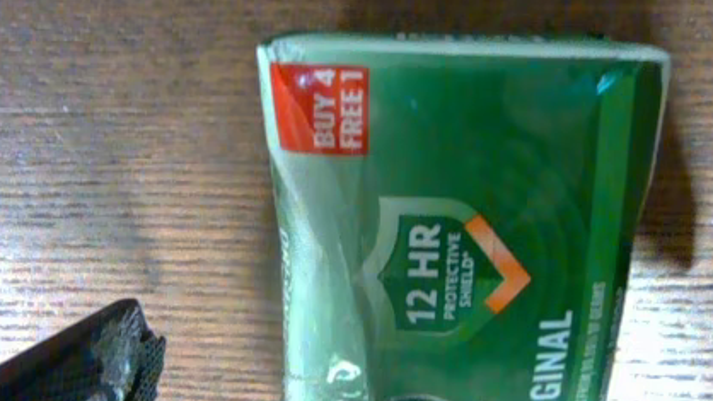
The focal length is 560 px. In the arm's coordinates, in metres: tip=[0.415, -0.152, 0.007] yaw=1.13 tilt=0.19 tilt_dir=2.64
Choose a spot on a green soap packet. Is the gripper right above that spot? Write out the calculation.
Green soap packet: pixel (464, 145)
Going straight down, the gripper lands at: (411, 331)
Offset right in the image: about 0.007 m
Offset up in the image: about 0.037 m
Image right, in the arm's axes = (cos(yaw), sin(yaw)) = (cos(1.13), sin(1.13)) = (0.427, 0.904)
Image up, in the arm's axes = (-sin(yaw), cos(yaw)) = (-0.904, 0.427)
Move = offset right * image right + offset up * image up = 0.007 * (0.427, 0.904) + 0.037 * (-0.904, 0.427) = (-0.030, 0.022) m
Target = tip + move = (0.415, -0.152) + (-0.030, 0.022) = (0.385, -0.130) m
Distance to move = sqrt((-0.030)^2 + 0.022^2) = 0.037 m
Lined up (within 0.02 m)? 0.037 >= 0.02, so no
